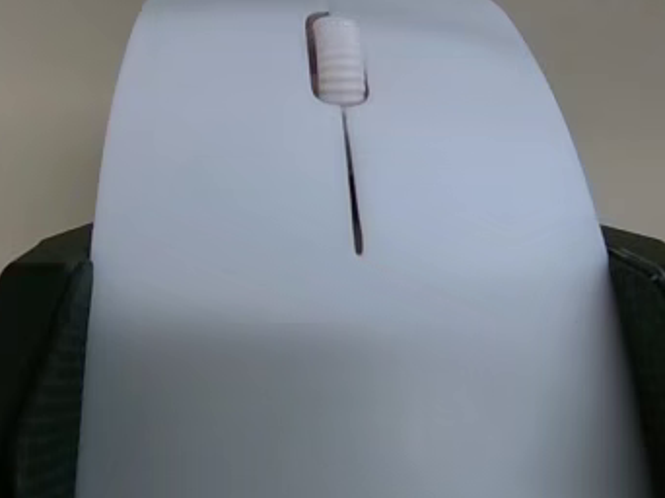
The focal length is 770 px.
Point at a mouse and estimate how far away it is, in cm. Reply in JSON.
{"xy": [358, 411], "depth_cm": 7.1}
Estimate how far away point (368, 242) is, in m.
0.08
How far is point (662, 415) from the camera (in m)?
0.07
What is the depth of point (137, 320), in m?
0.08
